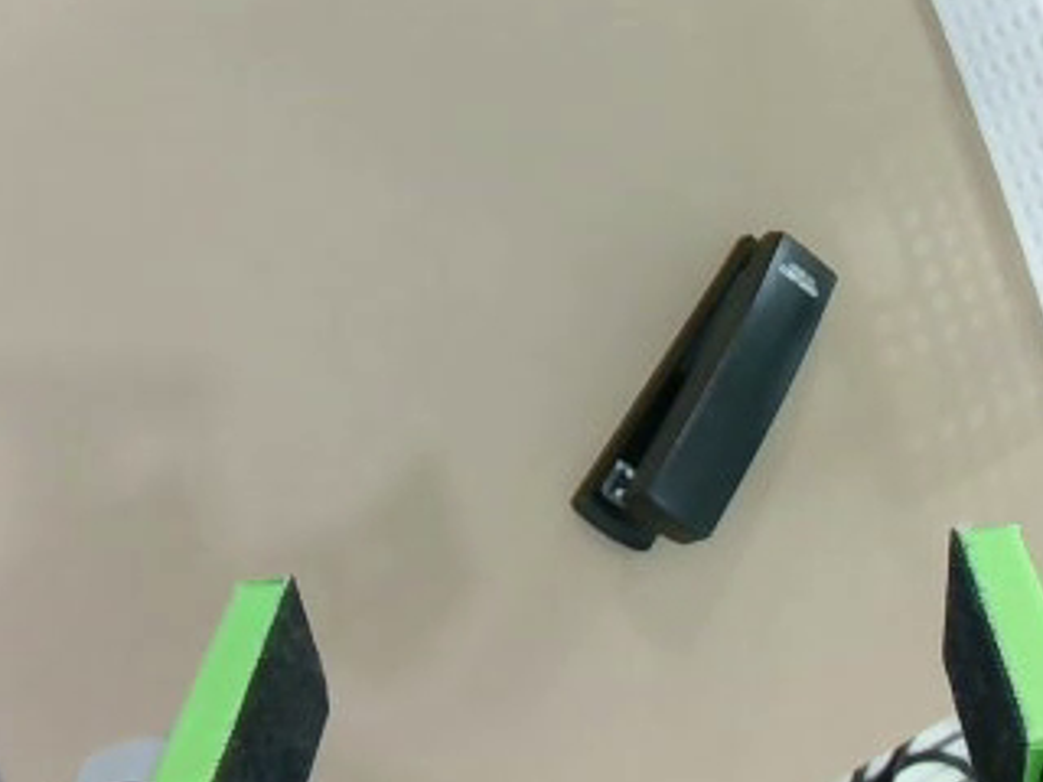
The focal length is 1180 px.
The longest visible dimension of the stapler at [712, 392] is 0.121m.
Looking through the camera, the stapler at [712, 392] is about 0.377m away.
